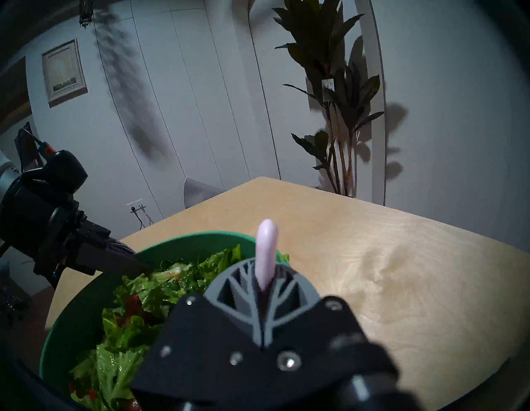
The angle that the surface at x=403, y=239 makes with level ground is 0°.
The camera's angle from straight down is 65°.
